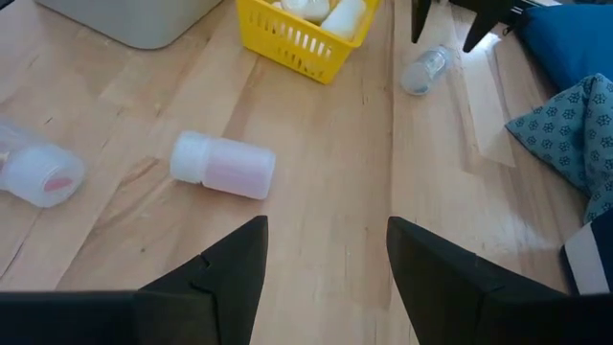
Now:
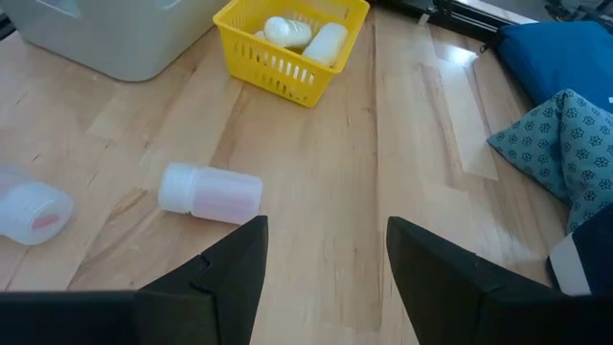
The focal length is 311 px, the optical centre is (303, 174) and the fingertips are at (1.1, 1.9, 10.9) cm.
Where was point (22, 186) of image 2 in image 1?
[35, 148]
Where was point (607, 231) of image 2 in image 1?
out of view
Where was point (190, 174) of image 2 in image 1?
[202, 146]
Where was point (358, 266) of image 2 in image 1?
[369, 245]
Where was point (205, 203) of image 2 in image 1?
[216, 175]
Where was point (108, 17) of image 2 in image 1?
out of view
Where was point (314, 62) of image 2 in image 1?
[332, 35]
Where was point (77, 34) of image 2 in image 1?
out of view
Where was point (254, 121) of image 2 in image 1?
[268, 94]
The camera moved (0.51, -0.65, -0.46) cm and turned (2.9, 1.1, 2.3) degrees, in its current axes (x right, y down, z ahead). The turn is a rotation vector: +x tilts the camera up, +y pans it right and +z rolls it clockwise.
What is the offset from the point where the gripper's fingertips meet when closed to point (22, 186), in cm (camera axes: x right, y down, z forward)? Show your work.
Same point in image 1: (35, 148)
Lens distortion: small, but the parallax is too slight for a reliable depth
Depth ≈ 16.6 cm
Right of the camera ≈ -15.2 cm
Down from the camera ≈ 0.7 cm
Offset = (right, down, depth) − fingertips = (-15.2, 0.7, 16.6) − (1.1, 1.9, 10.9) = (-16.3, -1.2, 5.7) cm
Between the fingers? no
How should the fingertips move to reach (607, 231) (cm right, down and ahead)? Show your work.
Same point in image 1: out of view, so can't triangulate
Depth ≈ 21.0 cm
Right of the camera ≈ 20.8 cm
Down from the camera ≈ 3.9 cm
Offset = (right, down, depth) − fingertips = (20.8, 3.9, 21.0) − (1.1, 1.9, 10.9) = (19.7, 2.0, 10.1) cm
Between the fingers? no
